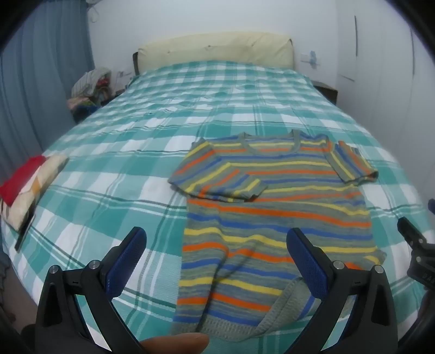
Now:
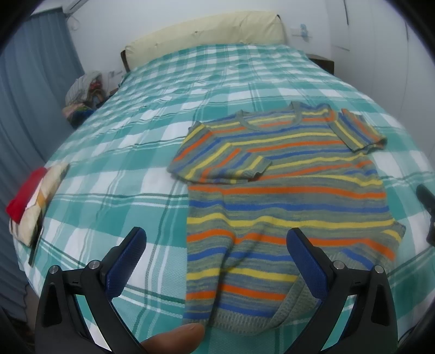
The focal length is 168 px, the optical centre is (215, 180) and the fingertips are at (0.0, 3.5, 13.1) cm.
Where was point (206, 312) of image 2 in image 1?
[196, 316]
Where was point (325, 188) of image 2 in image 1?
[315, 214]
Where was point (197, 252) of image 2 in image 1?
[192, 261]
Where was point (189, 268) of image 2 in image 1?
[183, 275]
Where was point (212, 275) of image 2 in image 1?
[205, 283]
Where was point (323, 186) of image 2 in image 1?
[313, 213]
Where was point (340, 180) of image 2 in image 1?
[329, 208]
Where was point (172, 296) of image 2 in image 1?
[163, 300]
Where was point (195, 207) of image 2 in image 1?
[192, 219]
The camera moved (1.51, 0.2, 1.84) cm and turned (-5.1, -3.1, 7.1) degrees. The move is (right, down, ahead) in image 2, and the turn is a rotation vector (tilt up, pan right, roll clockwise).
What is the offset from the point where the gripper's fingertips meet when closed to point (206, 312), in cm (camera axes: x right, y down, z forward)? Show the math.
Match in image 1: (196, 316)
Lens distortion: too large to triangulate
Depth ≈ 13.7 cm
Right of the camera ≈ -1.0 cm
Down from the camera ≈ 13.9 cm
From the fingertips = (right, down, depth) - fingertips = (-1.0, 13.9, 13.7) - (0.0, 3.5, 13.1) = (-1.0, 10.4, 0.6) cm
Between the fingers? no
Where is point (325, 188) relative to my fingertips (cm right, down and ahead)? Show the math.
Match in image 1: (315, 214)
Lens distortion: too large to triangulate
Depth ≈ 20.9 cm
Right of the camera ≈ 16.2 cm
Down from the camera ≈ 1.1 cm
From the fingertips = (right, down, depth) - fingertips = (16.2, 1.1, 20.9) - (0.0, 3.5, 13.1) = (16.2, -2.4, 7.8) cm
Between the fingers? no
